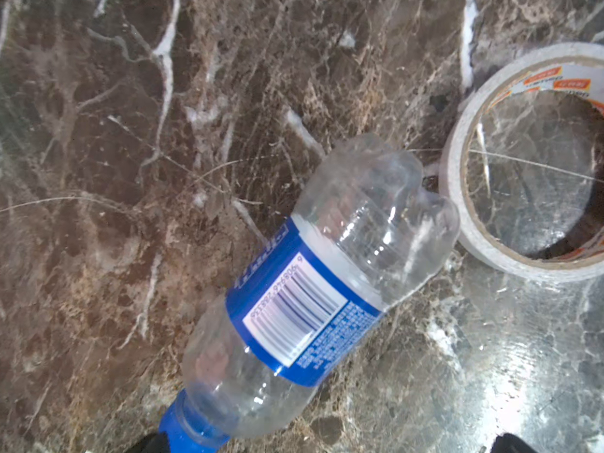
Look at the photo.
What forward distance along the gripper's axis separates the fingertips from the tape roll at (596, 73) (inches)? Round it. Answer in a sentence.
Looking down the gripper's axis, the fingertips are behind the tape roll at (596, 73) by 3 in.
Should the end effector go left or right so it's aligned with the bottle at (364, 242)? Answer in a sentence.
To grasp the bottle at (364, 242), the jaws have to slide right.
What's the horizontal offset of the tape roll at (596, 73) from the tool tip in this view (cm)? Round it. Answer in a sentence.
The side-to-side move that centers the gripper on the tape roll at (596, 73) is 11 cm to the right.
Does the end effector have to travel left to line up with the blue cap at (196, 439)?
Yes.
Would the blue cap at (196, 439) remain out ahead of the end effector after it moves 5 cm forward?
No.
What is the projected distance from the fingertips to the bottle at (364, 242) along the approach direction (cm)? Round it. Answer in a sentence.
In the pointing direction, the distance still to close between the jaws and the bottle at (364, 242) is 4 cm.
